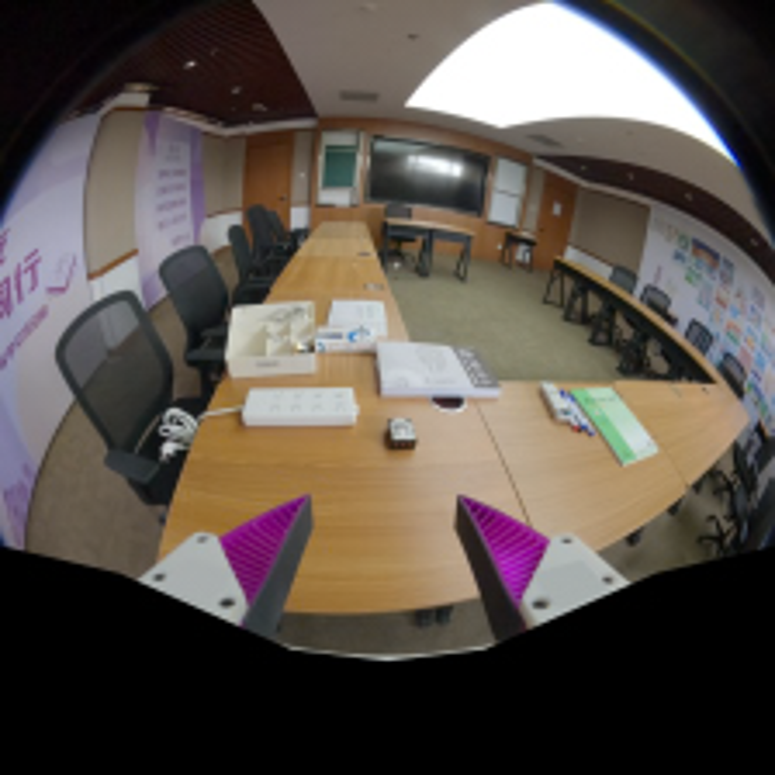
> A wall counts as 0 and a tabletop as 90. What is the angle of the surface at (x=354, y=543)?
90°.
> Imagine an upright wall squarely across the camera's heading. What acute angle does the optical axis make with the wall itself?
53°.
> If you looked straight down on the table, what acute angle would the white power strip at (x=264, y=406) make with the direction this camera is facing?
79°.
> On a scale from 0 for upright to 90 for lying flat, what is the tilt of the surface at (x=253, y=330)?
40°.
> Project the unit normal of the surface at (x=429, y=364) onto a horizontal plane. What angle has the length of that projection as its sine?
1°.
